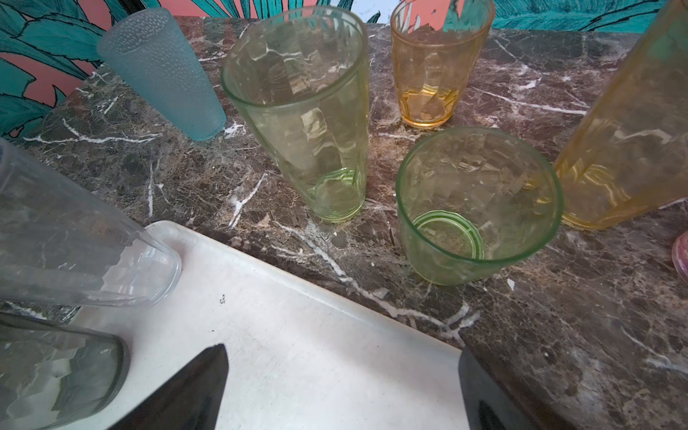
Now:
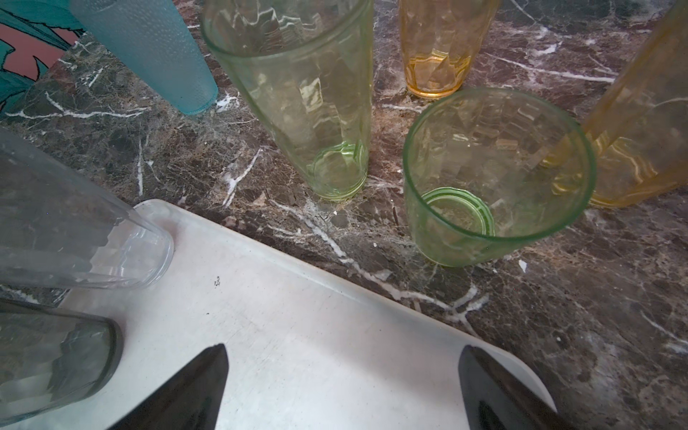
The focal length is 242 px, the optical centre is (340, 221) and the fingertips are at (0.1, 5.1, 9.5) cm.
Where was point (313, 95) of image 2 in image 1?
[314, 123]
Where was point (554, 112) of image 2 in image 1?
[527, 148]
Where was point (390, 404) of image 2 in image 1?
[389, 417]
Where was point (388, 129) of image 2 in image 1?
[385, 156]
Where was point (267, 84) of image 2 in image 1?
[272, 114]
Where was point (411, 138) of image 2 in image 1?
[403, 168]
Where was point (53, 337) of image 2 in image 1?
[64, 353]
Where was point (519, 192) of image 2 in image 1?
[504, 215]
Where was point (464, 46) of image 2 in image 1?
[452, 81]
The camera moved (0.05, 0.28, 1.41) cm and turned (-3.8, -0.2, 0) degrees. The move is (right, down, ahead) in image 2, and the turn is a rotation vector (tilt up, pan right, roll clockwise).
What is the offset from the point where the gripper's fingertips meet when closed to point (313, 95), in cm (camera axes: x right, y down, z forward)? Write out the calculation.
Same point in image 1: (314, 123)
Lens distortion: small
Corrected for the turn = (314, 123) rotated by (3.8, 0.2, 0) degrees = (314, 104)
Disparity in y = 104 - 95 = 9 px, too small to triangulate
Depth ≈ 12.0 cm
Right of the camera ≈ -1.3 cm
Down from the camera ≈ -5.8 cm
From the fingertips = (right, down, depth) - fingertips = (-1.3, -5.8, 12.0) - (0.1, 5.1, 9.5) = (-1.4, -10.9, 2.5) cm
Would the fingertips close on that exact spot? no
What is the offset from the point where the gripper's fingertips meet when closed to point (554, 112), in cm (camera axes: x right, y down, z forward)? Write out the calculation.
Same point in image 1: (527, 148)
Lens distortion: small
Corrected for the turn = (527, 148) rotated by (3.8, 0.2, 0) degrees = (533, 130)
Disparity in x = 533 - 554 = -21 px
Pixels from centre = 533 - 340 = 193 px
Depth = (focal length · move right - pixels from centre · move ahead) / disparity = (242 · 0.05 - 193 · 1.41) / (-21) = (12.1 - 272.13) / (-21) = -260.03 / (-21) = 12.4 cm
Right of the camera ≈ 11.0 cm
Down from the camera ≈ -5.2 cm
From the fingertips = (right, down, depth) - fingertips = (11.0, -5.2, 12.4) - (0.1, 5.1, 9.5) = (10.9, -10.3, 2.9) cm
Would the fingertips close on that exact spot? no
